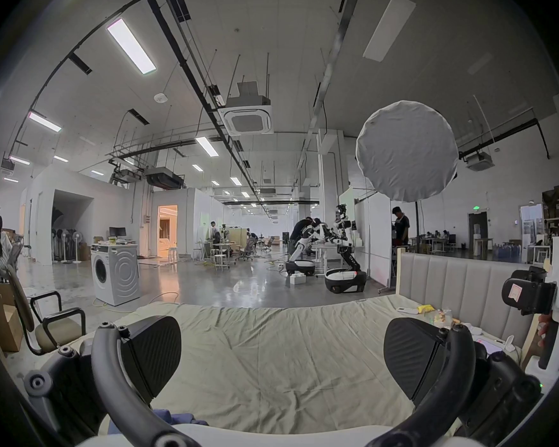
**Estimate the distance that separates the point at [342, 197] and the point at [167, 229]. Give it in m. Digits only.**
7.0

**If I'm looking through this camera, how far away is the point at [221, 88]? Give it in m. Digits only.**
4.2

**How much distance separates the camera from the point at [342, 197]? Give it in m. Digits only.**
4.7

